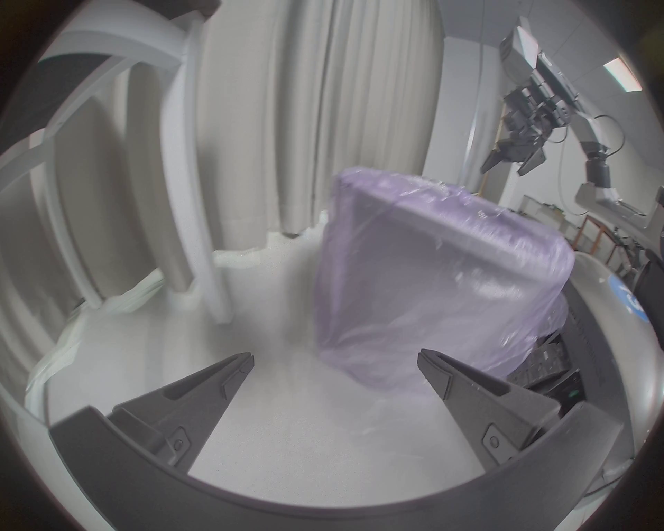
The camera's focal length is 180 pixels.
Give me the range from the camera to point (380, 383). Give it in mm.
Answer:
217 mm
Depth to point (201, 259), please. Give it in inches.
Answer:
8 in
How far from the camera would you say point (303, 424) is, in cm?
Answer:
17 cm
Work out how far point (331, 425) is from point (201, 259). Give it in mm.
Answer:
261 mm
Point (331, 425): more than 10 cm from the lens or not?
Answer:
yep
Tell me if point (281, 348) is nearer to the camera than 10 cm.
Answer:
nope
